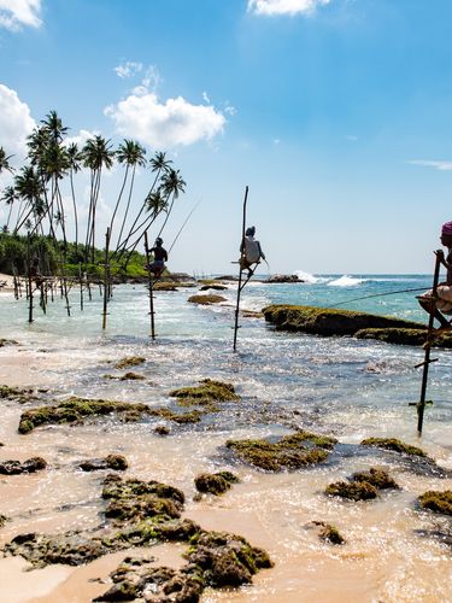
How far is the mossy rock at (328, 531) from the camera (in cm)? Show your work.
Endpoints: (311, 522), (345, 543)
Real span ≈ 39.7 cm
Span in the image = √((345 - 311)² + (543 - 522)²) = 40 px
Focal length ≈ 550 px
Depth = focal length · real span / span in the image = 550 · 39.7 / 40 = 545.9 cm
